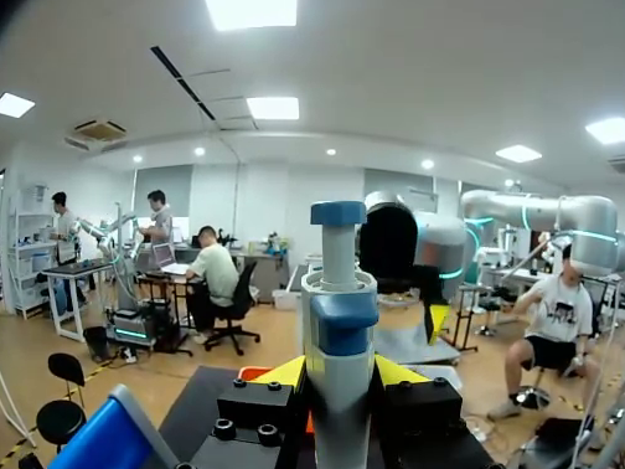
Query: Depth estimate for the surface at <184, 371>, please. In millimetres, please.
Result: around 1811 millimetres
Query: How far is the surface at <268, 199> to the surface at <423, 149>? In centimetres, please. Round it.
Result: around 309 centimetres
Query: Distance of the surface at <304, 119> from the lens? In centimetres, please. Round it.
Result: around 336 centimetres
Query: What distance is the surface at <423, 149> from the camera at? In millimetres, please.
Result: around 3831 millimetres
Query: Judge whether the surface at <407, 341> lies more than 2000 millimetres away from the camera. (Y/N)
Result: Y
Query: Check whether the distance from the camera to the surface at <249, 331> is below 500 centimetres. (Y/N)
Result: Y
